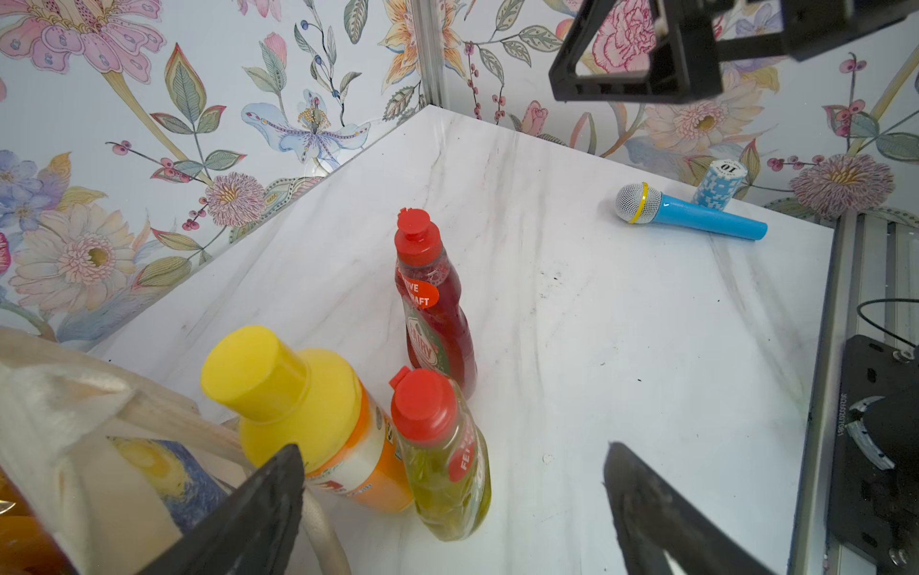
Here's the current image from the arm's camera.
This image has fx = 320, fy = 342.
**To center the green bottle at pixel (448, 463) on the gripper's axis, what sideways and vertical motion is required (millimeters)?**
Move the gripper 3 millimeters left and 55 millimeters down.

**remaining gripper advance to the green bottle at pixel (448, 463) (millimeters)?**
Around 38 millimeters to go.

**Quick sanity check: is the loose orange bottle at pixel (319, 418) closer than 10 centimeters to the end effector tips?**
Yes.

